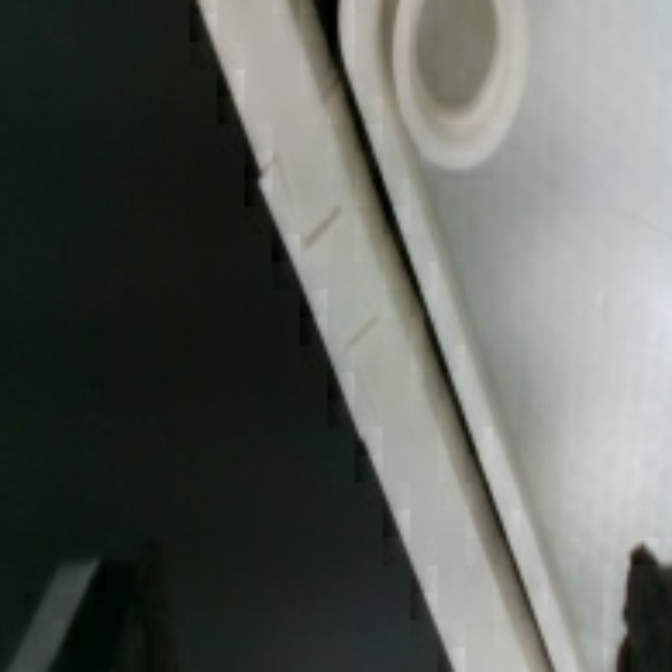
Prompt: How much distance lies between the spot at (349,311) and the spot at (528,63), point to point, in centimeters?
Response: Around 6.8 centimeters

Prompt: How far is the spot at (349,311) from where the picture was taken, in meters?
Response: Around 0.155 meters

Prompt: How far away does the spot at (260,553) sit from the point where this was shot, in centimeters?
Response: Around 21.2 centimeters

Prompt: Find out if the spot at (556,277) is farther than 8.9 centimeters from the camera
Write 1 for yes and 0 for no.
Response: 1

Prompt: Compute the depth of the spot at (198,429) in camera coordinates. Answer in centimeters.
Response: Around 20.4 centimeters

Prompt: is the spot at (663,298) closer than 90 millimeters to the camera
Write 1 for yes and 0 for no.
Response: 0

